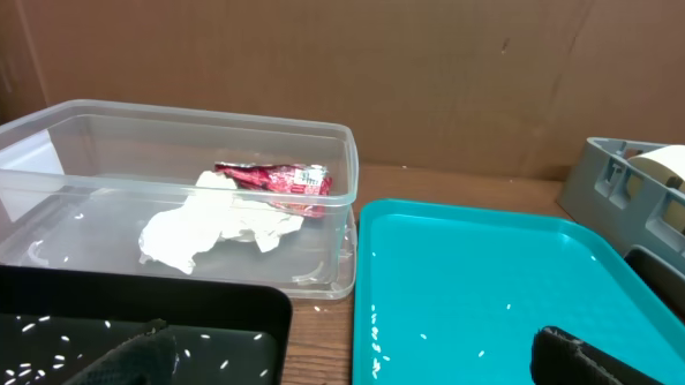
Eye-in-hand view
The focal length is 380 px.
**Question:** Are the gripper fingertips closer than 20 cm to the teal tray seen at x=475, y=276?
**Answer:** No.

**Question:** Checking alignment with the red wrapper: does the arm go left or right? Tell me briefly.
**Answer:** For the red wrapper, it's left.

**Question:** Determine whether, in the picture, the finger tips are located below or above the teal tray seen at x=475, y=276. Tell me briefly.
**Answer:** The finger tips appear below the teal tray seen at x=475, y=276 in the picture.

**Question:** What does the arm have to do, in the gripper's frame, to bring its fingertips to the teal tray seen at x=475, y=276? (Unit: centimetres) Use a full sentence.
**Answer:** Move the gripper 12.6 cm right, 16.3 cm down and 24.9 cm forward.

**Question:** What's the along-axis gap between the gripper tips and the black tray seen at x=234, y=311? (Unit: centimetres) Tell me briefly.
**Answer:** Approx. 15.4 cm.

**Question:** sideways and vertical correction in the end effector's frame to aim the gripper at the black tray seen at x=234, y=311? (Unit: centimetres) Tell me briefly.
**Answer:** You'd move 9.2 cm left and 12.7 cm down.

